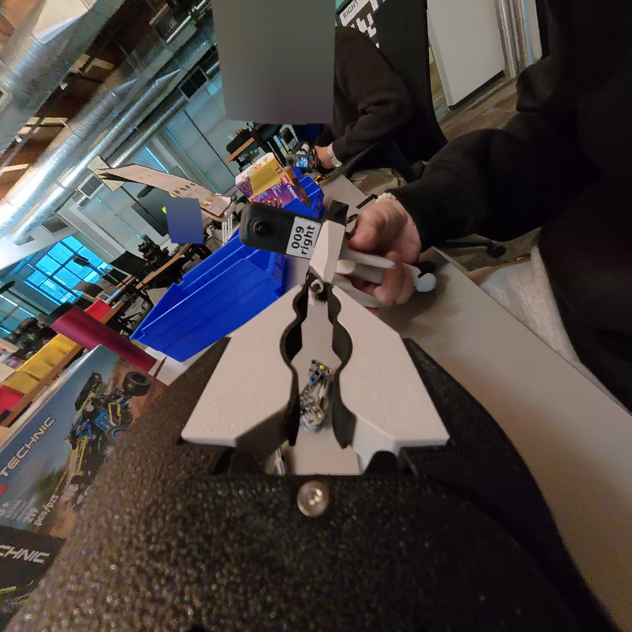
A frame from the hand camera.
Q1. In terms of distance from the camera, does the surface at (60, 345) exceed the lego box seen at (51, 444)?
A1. Yes.

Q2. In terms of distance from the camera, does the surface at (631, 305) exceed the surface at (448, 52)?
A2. No.

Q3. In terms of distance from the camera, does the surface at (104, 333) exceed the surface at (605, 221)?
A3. Yes.

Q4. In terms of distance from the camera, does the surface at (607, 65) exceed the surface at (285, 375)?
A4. Yes.

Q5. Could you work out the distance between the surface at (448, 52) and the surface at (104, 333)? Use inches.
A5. 160.8 inches.

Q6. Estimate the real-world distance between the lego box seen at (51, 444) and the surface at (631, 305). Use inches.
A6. 19.6 inches.

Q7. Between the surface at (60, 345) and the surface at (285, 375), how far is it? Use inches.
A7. 85.9 inches.

